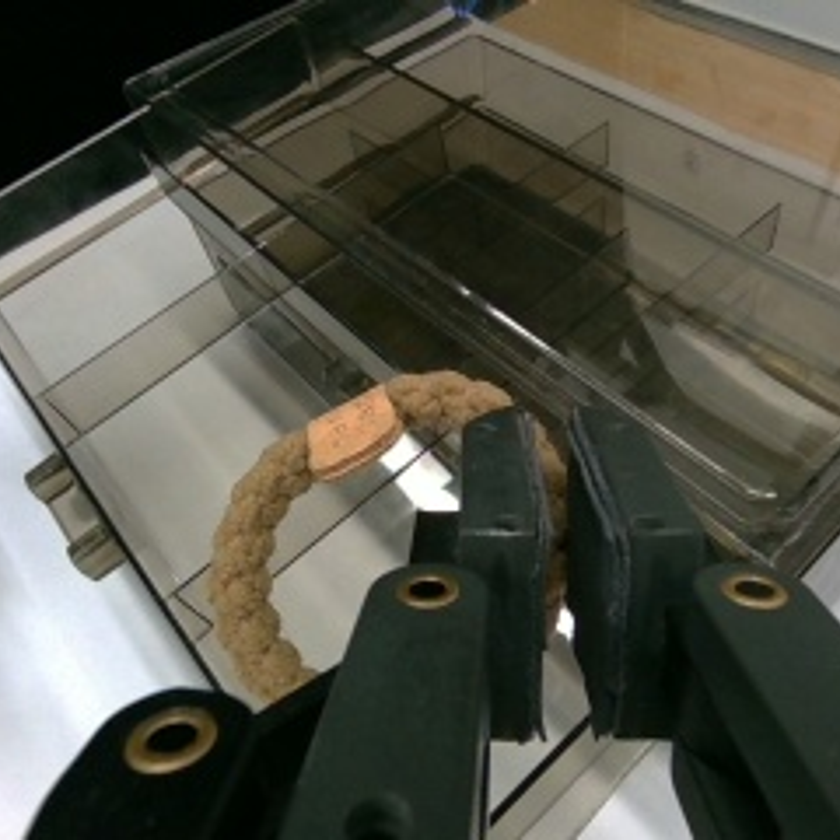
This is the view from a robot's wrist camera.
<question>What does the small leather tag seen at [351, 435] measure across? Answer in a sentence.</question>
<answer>The physical width of the small leather tag seen at [351, 435] comes out to 1.3 centimeters.</answer>
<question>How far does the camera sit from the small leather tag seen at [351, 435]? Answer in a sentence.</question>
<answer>The small leather tag seen at [351, 435] appears at a camera distance of 10.2 centimeters.</answer>
